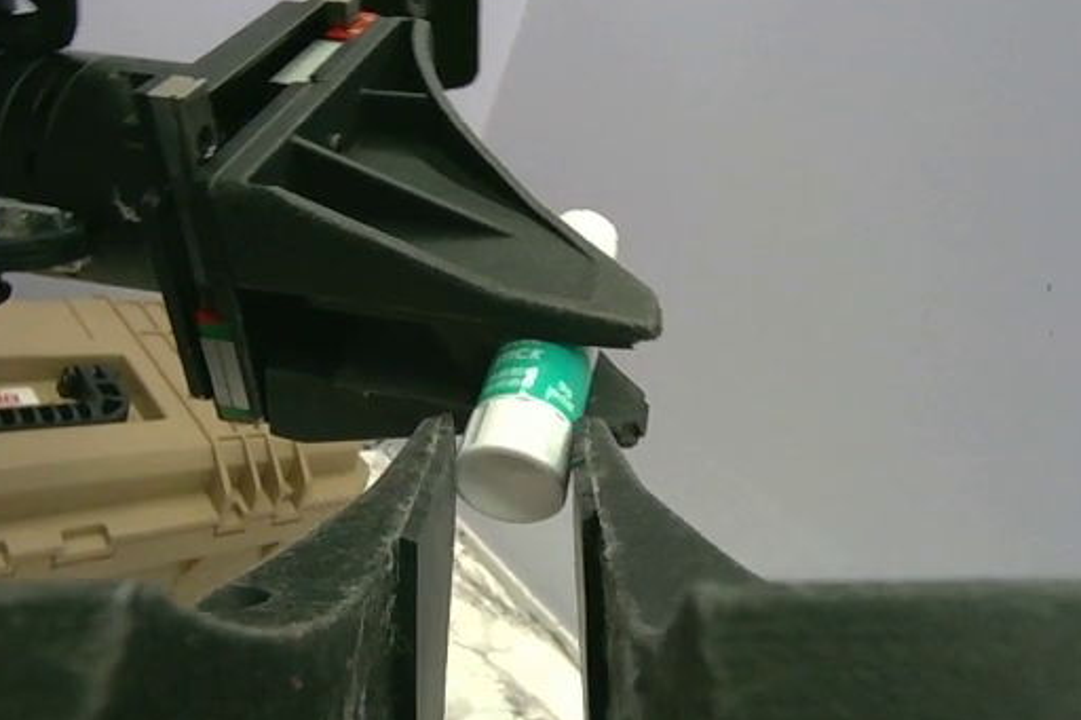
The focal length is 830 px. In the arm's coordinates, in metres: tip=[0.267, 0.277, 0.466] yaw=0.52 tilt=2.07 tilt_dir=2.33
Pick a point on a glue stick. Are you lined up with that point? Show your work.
Glue stick: pixel (537, 387)
Where the gripper would land if it went straight down: (522, 439)
Offset right in the picture ≈ -0.002 m
Offset up in the picture ≈ -0.001 m
Picture right, in the arm's axes = (cos(yaw), sin(yaw)) = (cos(0.52), sin(0.52)) = (0.868, 0.497)
Picture up, in the arm's axes = (-sin(yaw), cos(yaw)) = (-0.497, 0.868)
Move = offset right × picture right + offset up × picture up = -0.002 × (0.868, 0.497) + (-0.001) × (-0.497, 0.868) = (-0.001, -0.002) m
New position = tip + move = (0.267, 0.277) + (-0.001, -0.002) = (0.266, 0.275) m
Length of the move = √((-0.001)² + (-0.002)²) = 0.002 m
Lined up (within 0.02 m)? 0.002 < 0.02, so yes
